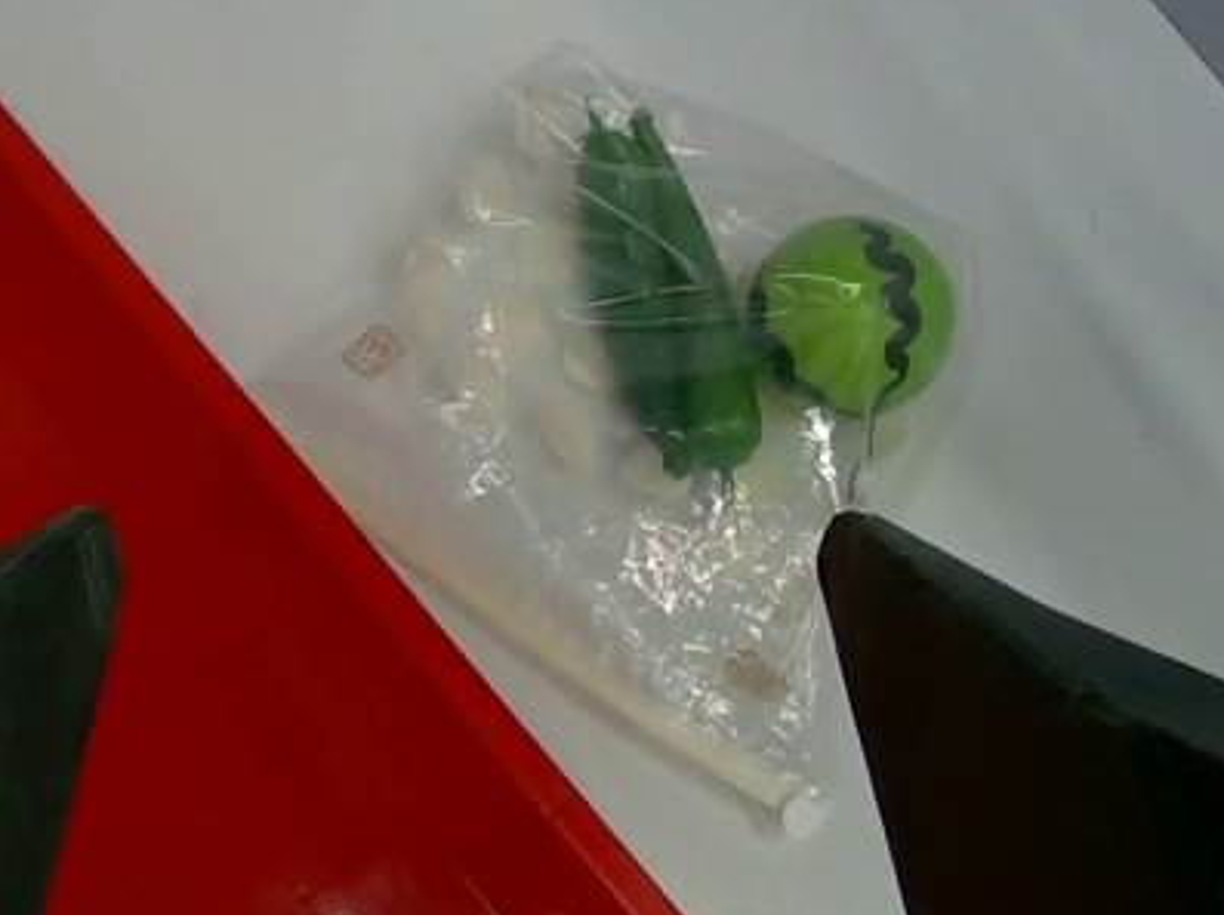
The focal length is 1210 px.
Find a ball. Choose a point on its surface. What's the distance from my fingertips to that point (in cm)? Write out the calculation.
Where the fingertips would meet: pixel (479, 549), depth ~ 14.9 cm
Ball: pixel (849, 297), depth ~ 46.3 cm
Ahead = object depth - fingertip depth = 46.3 - 14.9 = 31.4 cm
Right of the fingertips ~ 13.9 cm
Down from the fingertips ~ -5.6 cm
Distance = sqrt(ahead**2 + right**2 + down**2) = sqrt(31.4**2 + 13.9**2 + (-5.6)**2) = 34.8 cm
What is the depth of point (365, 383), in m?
0.480
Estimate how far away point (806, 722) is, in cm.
45.8
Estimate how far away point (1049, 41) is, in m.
0.703
